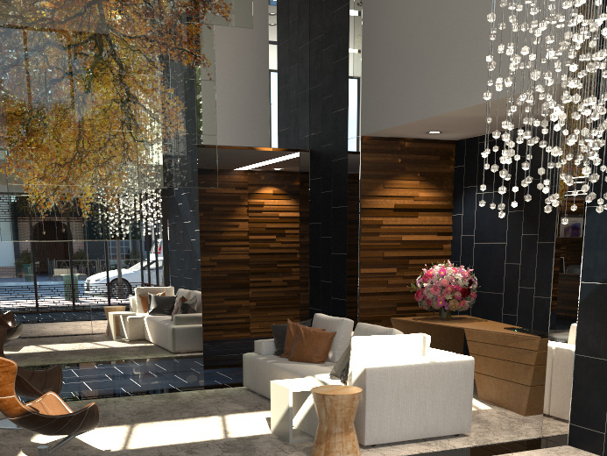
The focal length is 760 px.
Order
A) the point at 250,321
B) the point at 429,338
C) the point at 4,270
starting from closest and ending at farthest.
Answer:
the point at 429,338
the point at 4,270
the point at 250,321

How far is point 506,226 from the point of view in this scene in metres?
8.74

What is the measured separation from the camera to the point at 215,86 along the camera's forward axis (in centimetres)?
987

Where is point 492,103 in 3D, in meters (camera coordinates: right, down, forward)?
(1.66, -1.05, 7.16)

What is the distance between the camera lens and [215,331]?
1284 cm

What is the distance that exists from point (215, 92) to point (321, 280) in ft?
8.85

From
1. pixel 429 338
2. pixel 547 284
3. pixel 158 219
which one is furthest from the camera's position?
pixel 158 219

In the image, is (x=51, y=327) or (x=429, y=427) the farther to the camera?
(x=51, y=327)

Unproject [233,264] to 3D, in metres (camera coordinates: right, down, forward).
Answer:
(-1.19, 0.61, 13.01)

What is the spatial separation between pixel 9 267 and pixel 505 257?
5.66 meters

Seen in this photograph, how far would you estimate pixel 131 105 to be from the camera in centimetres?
850

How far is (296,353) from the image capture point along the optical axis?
25.0 feet

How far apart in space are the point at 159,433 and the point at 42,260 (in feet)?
11.4

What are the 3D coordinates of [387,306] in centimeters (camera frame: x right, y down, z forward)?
(102, 94, 927)

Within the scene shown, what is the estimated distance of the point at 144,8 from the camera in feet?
28.2

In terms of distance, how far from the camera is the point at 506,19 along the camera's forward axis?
6932 mm

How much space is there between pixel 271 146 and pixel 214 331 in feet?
13.0

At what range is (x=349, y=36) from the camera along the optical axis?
31.0ft

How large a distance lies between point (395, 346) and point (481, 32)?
2914mm

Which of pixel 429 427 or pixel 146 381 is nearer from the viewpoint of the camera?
pixel 429 427

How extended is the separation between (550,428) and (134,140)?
17.1ft

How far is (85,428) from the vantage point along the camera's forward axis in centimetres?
522

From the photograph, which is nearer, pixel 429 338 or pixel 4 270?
pixel 429 338
